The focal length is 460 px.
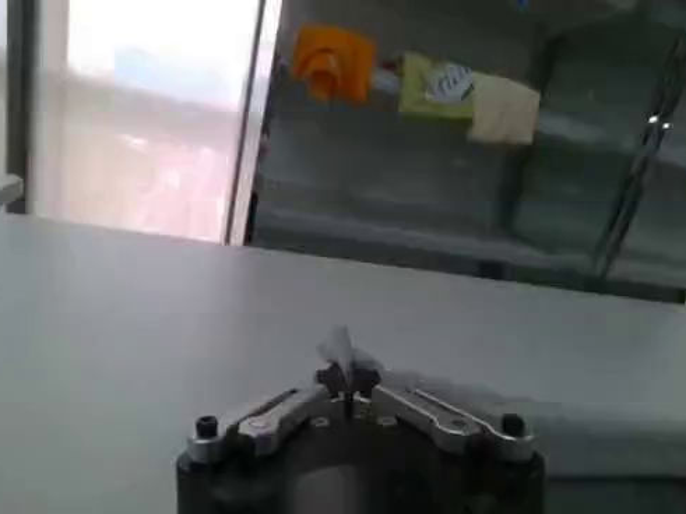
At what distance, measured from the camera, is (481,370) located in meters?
0.394

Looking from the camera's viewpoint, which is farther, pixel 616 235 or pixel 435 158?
pixel 435 158

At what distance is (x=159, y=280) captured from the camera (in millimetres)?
414

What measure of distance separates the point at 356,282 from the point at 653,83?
3.669ft

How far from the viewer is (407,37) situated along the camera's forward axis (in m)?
1.453

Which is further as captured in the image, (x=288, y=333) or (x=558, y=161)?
(x=558, y=161)

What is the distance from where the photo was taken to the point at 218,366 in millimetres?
306

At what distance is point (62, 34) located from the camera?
54.14 inches

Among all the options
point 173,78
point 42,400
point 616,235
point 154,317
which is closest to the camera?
point 42,400

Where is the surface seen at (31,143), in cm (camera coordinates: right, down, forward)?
(-102.9, -37.6, 144.6)

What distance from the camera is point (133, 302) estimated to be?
362 mm

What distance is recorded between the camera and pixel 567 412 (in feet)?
1.144

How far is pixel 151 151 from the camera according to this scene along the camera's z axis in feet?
5.029

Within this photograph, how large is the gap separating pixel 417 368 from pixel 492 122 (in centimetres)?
94.7

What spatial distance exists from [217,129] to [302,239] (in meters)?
0.491

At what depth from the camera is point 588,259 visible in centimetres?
132.5

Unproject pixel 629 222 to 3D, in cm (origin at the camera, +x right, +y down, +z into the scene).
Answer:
(74.7, -9.0, 125.0)

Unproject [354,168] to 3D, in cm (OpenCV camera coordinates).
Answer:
(3.3, -28.7, 150.0)

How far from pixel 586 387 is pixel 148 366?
361 mm

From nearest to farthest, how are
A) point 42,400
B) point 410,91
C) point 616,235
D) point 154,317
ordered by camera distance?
point 42,400, point 154,317, point 410,91, point 616,235

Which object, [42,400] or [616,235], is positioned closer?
[42,400]

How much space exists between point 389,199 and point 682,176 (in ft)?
4.099

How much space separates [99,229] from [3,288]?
0.576ft
